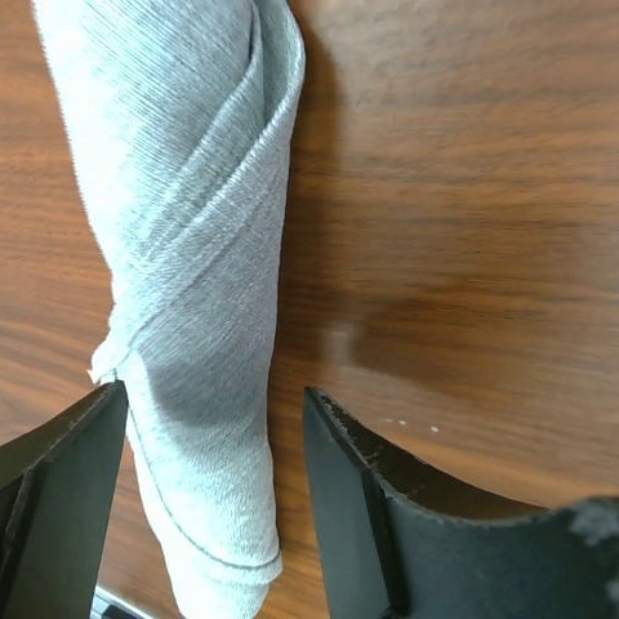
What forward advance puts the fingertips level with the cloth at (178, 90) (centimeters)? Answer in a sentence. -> Projected onto the approach axis, the distance from the fingertips to the cloth at (178, 90) comes to 3.1 centimeters.
